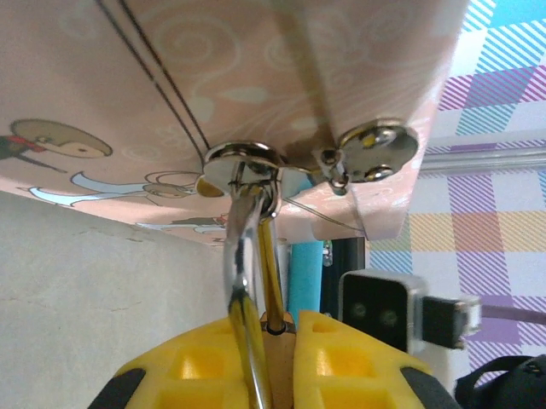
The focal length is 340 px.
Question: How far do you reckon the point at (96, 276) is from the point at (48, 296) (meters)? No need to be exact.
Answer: 0.02 meters

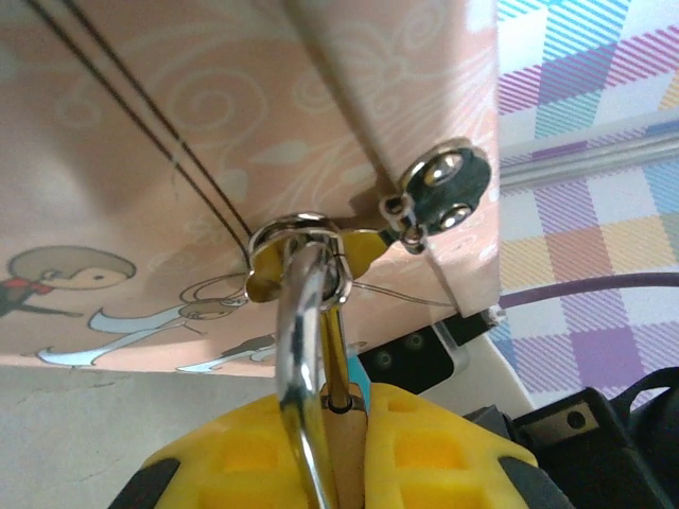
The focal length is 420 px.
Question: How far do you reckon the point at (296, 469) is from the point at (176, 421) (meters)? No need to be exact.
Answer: 0.13 meters

